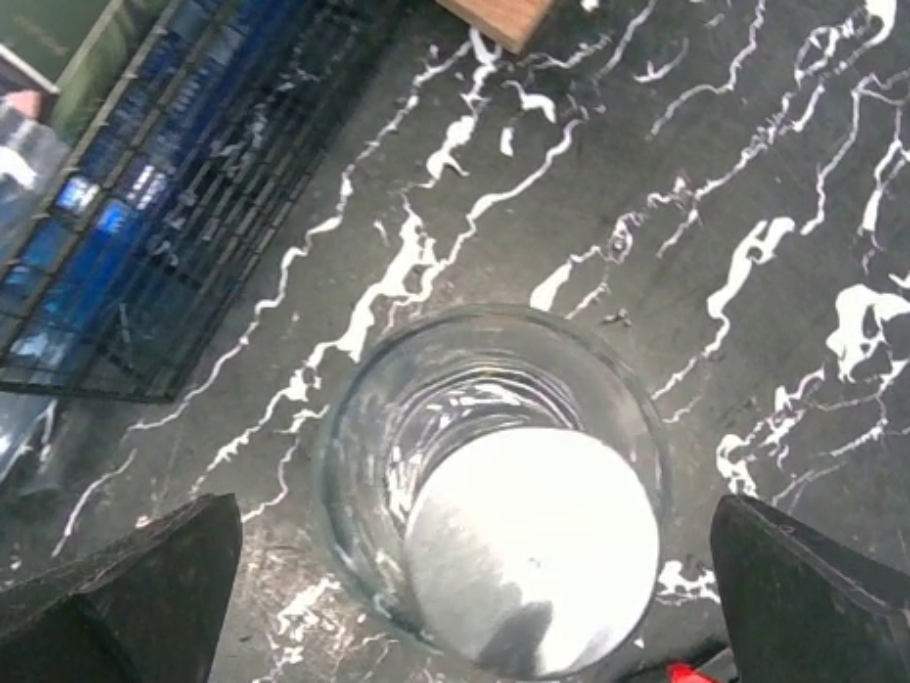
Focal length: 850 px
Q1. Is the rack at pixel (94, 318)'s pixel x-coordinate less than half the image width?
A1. yes

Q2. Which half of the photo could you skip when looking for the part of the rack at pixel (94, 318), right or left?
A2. right

